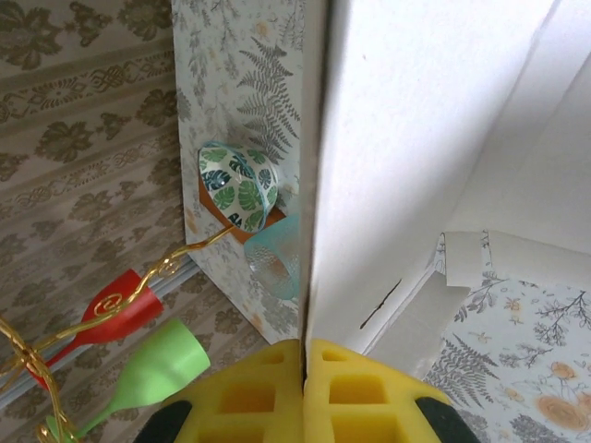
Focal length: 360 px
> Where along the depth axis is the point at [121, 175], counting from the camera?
Around 57.9 centimetres
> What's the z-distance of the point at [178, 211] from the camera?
Around 77.6 centimetres
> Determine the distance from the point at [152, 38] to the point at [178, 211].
Around 39.3 centimetres
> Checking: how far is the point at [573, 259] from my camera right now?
Around 21.8 centimetres
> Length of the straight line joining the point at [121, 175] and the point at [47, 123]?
Around 15.6 centimetres
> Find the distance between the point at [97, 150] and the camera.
Around 51.1 centimetres
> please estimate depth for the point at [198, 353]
Around 45.8 centimetres
